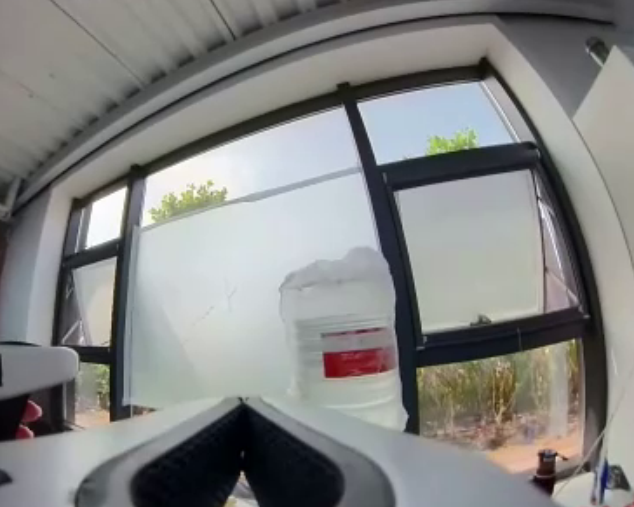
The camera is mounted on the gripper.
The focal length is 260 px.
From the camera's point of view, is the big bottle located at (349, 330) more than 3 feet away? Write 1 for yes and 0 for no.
0
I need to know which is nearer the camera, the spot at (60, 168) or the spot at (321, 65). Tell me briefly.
Looks like the spot at (321, 65).
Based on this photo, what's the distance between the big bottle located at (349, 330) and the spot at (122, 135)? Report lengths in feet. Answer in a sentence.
I get 6.5 feet.
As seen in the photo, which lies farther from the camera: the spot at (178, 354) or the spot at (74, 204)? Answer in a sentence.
The more distant is the spot at (74, 204).
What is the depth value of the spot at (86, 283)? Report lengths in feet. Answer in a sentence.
The depth is 5.2 feet.
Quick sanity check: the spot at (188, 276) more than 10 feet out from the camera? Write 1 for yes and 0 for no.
0
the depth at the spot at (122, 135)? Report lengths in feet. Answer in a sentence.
It's 4.8 feet away.
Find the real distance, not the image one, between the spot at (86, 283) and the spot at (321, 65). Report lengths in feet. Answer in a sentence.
It's about 7.6 feet.
